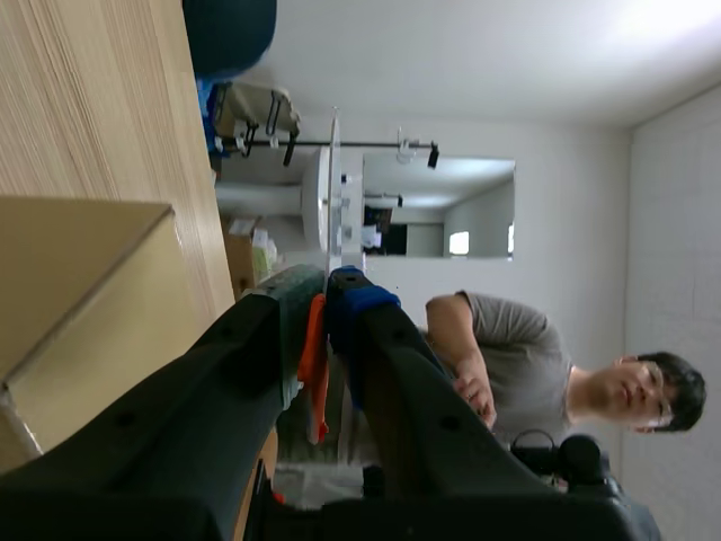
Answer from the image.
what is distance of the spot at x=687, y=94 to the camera It's about 1.95 m away.
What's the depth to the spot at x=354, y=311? 0.10 m or so.
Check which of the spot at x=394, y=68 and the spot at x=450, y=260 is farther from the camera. It's the spot at x=450, y=260.
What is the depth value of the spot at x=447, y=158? 2.44 m.
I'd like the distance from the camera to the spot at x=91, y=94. I'd say 0.29 m.
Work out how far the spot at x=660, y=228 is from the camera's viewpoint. Estimated at 2.15 m.
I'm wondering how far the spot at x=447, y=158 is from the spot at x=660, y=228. 1.12 m or so.
